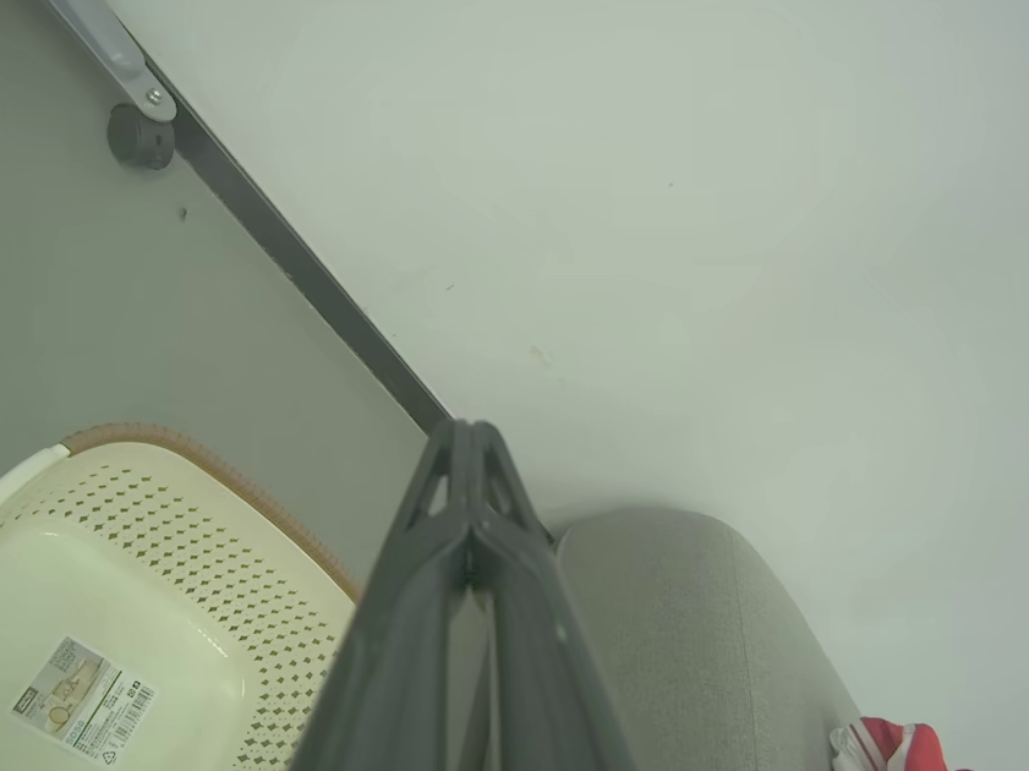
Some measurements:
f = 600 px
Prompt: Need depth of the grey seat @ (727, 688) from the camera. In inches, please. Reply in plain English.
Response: The depth of the grey seat @ (727, 688) is 22.2 inches.

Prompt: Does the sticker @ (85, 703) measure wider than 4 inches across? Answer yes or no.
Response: No.

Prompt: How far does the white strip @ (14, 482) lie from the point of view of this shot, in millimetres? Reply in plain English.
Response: The range from the camera to the white strip @ (14, 482) is 280 millimetres.

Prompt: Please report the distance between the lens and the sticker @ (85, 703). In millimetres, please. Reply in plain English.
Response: In camera coordinates, the sticker @ (85, 703) has a depth of 412 millimetres.

